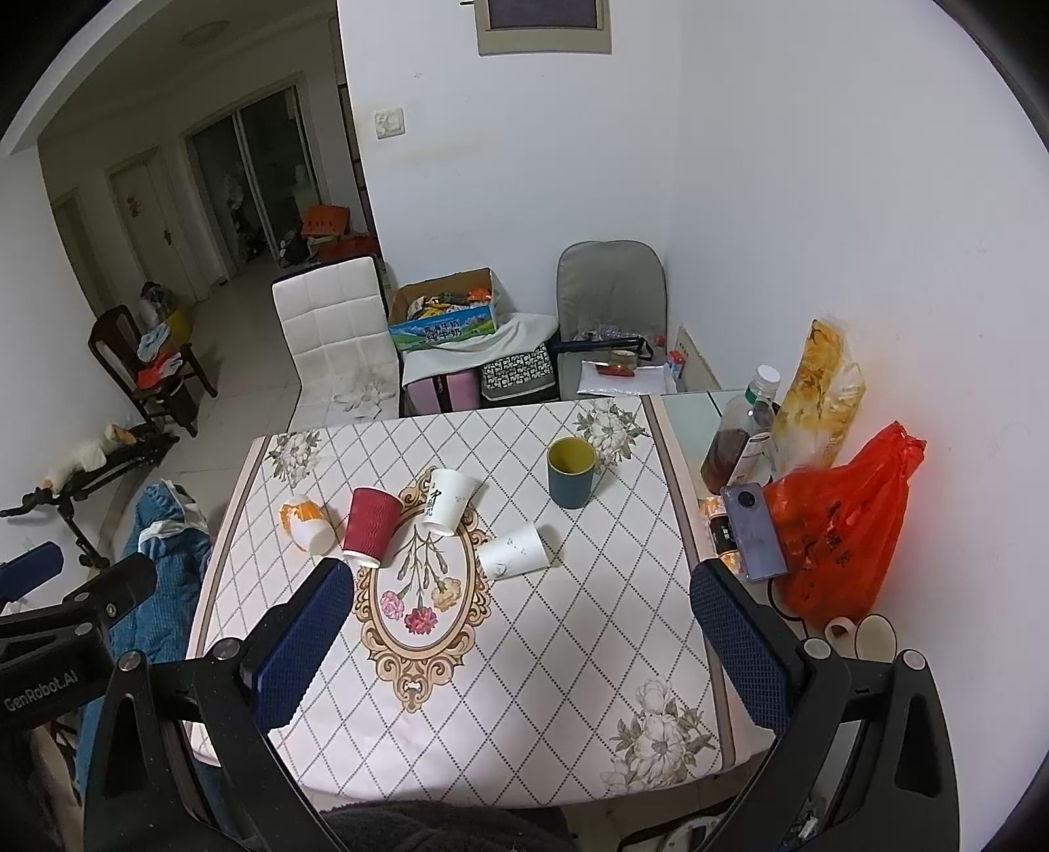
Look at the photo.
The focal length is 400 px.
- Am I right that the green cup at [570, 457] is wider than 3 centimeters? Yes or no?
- Yes.
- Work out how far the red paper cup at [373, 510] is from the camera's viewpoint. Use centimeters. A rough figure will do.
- I'd say 60 centimeters.
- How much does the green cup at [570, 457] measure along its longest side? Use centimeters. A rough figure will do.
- 12 centimeters.
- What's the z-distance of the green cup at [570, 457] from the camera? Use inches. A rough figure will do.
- 24 inches from the camera.
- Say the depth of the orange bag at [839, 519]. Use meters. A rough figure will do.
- The camera is 0.42 meters from the orange bag at [839, 519].
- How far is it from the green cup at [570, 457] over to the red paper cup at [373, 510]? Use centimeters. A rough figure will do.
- ~32 centimeters
